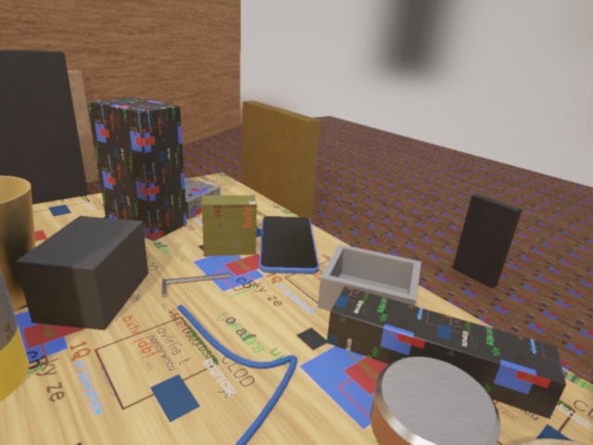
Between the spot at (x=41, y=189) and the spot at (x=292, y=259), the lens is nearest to the spot at (x=292, y=259).
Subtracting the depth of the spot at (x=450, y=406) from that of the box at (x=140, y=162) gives twenty-one centimetres.
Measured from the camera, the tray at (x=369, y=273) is forty-seven centimetres away.
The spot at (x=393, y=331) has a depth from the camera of thirty-four centimetres.
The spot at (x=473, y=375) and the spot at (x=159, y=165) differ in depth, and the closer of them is the spot at (x=473, y=375).
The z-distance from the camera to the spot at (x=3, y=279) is twenty-nine centimetres.
